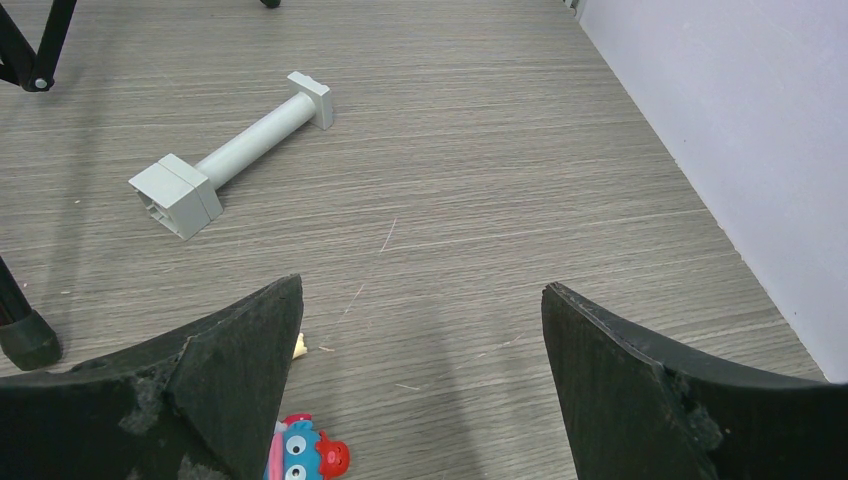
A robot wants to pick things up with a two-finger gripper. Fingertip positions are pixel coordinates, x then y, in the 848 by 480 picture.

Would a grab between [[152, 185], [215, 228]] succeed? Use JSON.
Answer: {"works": true}

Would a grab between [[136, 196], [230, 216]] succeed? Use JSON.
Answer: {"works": true}

